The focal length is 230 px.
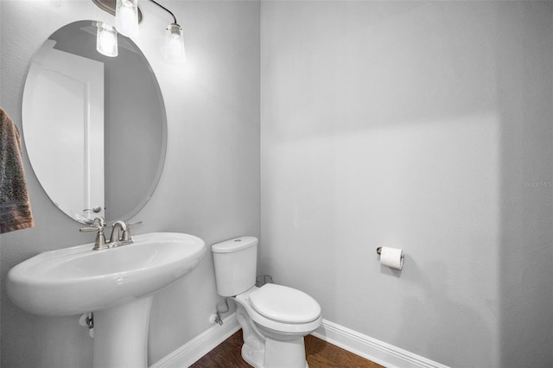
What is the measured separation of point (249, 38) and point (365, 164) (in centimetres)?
135

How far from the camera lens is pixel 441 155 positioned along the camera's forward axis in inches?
48.6

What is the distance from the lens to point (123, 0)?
3.12 feet

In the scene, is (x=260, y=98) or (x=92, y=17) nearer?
(x=92, y=17)

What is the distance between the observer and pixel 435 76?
1.24 metres

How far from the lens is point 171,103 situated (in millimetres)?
1316

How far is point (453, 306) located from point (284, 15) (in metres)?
2.23

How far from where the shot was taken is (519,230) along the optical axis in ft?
3.55

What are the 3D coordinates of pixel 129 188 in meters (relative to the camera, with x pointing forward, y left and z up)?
(1.17, 0.75, -0.02)

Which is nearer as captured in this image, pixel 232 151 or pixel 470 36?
pixel 470 36

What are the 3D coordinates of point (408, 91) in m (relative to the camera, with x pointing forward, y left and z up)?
(1.32, -0.76, 0.53)

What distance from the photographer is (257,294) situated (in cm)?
142

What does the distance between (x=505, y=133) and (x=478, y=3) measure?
66cm

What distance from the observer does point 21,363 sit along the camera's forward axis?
855mm

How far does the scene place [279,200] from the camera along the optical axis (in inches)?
73.3

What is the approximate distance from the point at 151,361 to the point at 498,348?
1.78m

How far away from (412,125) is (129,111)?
1541mm

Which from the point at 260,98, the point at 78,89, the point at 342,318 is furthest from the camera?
the point at 260,98

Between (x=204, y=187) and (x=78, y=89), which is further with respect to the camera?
(x=204, y=187)

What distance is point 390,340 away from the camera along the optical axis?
1.40 metres

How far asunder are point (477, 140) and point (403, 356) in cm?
128

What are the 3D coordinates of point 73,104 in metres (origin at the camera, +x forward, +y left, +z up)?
(0.99, 0.88, 0.34)

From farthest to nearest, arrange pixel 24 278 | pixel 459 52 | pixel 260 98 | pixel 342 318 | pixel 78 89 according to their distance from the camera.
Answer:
1. pixel 260 98
2. pixel 342 318
3. pixel 459 52
4. pixel 78 89
5. pixel 24 278
